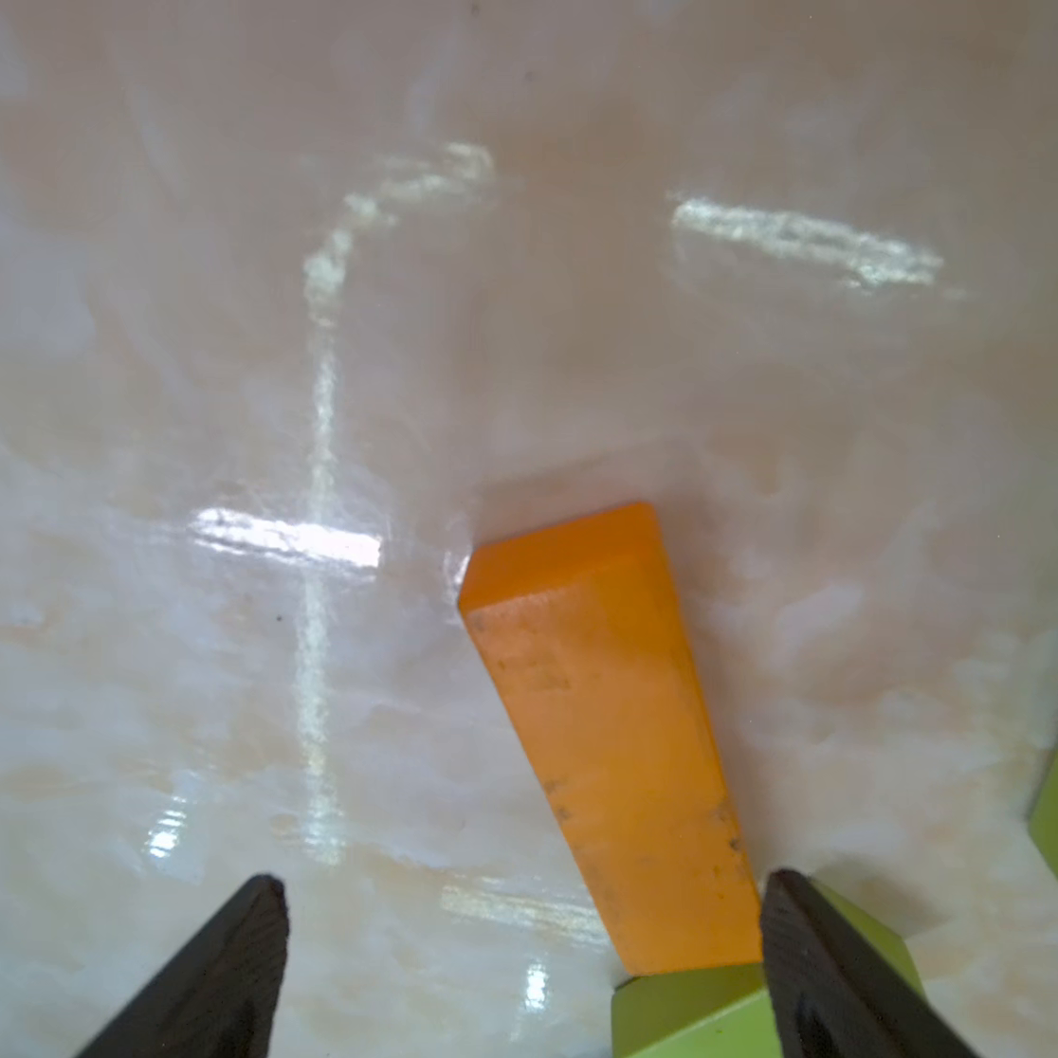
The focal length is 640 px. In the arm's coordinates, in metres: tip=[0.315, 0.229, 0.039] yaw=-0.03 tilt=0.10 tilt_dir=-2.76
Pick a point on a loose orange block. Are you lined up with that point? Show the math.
Loose orange block: at (609, 730)
Going straight down, the gripper lands at: (529, 755)
Gap right in the picture ≈ 0.013 m
Gap up in the picture ≈ 0.023 m
Picture right, in the arm's axes = (cos(yaw), sin(yaw)) = (cos(-0.03), sin(-0.03)) = (1.000, -0.030)
Picture up, in the arm's axes = (-sin(yaw), cos(yaw)) = (0.030, 1.000)
Move = gap right × picture right + gap up × picture up = 0.013 × (1.000, -0.030) + 0.023 × (0.030, 1.000) = (0.014, 0.023) m
New position = tip + move = (0.315, 0.229) + (0.014, 0.023) = (0.329, 0.252) m
Length of the move = √(0.014² + 0.023²) = 0.027 m
Lined up (within 0.02 m)? 0.027 ≥ 0.02, so no
